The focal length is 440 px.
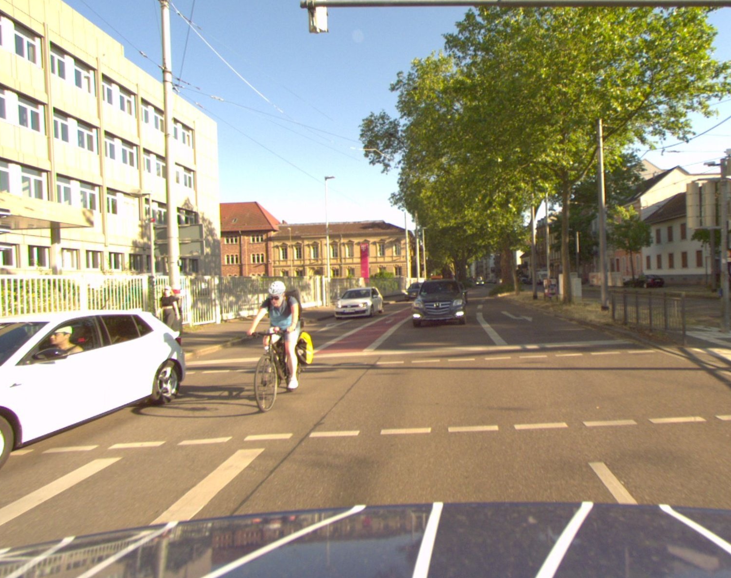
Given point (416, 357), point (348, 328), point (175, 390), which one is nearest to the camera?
point (175, 390)

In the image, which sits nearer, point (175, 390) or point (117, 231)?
point (175, 390)

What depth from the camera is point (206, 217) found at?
55.0 metres

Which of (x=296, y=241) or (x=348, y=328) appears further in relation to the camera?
(x=296, y=241)

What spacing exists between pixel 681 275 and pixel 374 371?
52.0 m

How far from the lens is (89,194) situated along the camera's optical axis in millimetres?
39354

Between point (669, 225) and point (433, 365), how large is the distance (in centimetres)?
5348

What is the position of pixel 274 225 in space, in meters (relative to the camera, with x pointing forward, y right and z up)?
(81.52, -15.14, 11.23)

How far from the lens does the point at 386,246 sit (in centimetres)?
7800

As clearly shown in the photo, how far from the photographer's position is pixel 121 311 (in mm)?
15731

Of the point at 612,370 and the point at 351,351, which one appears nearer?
the point at 612,370

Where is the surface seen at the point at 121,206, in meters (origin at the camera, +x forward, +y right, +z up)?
(41.68, -20.23, 7.03)

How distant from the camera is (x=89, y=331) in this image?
6.03 metres

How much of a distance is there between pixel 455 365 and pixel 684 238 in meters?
50.4

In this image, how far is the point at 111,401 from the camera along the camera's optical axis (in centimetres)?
593

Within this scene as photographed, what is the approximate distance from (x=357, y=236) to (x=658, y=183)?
48.0 meters

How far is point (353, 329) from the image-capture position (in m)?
16.7

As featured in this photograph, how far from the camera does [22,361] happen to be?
5.09 metres

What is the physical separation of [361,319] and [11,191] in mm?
25734

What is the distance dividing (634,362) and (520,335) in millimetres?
4530

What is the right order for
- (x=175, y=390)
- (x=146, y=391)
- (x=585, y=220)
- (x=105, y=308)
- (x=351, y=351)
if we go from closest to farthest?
(x=146, y=391) → (x=175, y=390) → (x=351, y=351) → (x=105, y=308) → (x=585, y=220)

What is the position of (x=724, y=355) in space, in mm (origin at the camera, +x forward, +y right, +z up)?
(7194, 6658, -1231)

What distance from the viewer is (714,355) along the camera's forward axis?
713 cm
